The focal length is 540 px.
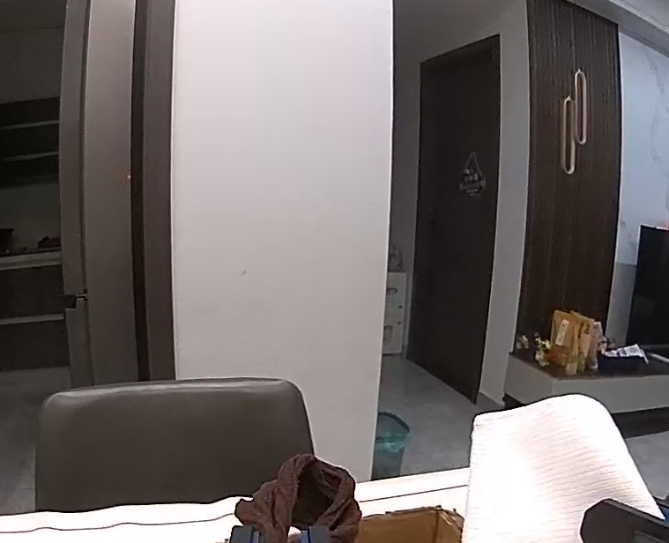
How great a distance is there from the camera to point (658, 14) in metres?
2.50

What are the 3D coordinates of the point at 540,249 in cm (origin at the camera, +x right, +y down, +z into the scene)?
(103.5, -14.8, 261.1)

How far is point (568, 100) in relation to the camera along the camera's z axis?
2486 mm

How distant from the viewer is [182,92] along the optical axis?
1.29 metres

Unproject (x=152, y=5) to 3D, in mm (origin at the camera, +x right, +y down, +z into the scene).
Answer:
(-434, -716, 1236)

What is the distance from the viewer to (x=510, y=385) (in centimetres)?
260.7

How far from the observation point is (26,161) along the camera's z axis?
3094 mm

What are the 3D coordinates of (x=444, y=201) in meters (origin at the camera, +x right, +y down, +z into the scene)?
(0.705, -0.469, 3.444)

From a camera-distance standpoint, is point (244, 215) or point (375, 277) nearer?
point (244, 215)

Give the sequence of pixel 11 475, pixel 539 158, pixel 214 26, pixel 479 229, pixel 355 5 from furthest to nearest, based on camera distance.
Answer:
1. pixel 479 229
2. pixel 539 158
3. pixel 11 475
4. pixel 355 5
5. pixel 214 26

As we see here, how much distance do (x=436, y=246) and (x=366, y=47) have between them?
2.23 m

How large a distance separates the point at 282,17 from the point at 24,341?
259.2 centimetres

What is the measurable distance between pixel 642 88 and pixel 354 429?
105.45 inches

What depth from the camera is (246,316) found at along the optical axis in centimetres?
142.3

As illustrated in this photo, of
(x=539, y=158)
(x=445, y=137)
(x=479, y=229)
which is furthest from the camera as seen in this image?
(x=445, y=137)

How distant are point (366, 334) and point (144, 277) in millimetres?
636

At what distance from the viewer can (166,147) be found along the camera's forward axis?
129.8 cm

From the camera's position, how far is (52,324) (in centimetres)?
297.4

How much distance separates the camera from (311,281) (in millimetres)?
1469

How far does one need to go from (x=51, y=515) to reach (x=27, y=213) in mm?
3248

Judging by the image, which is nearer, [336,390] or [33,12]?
[336,390]

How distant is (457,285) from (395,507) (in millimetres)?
2767

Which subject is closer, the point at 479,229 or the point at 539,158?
the point at 539,158
